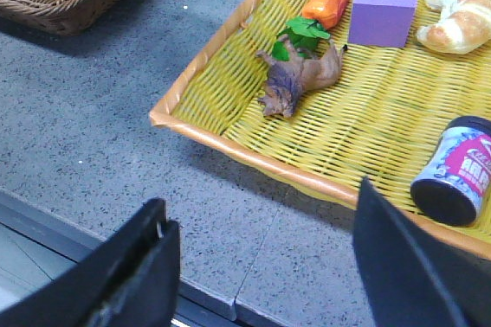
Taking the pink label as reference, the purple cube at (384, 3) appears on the left side in the photo.
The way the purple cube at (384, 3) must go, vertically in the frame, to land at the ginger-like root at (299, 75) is down.
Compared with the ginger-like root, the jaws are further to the left in the image.
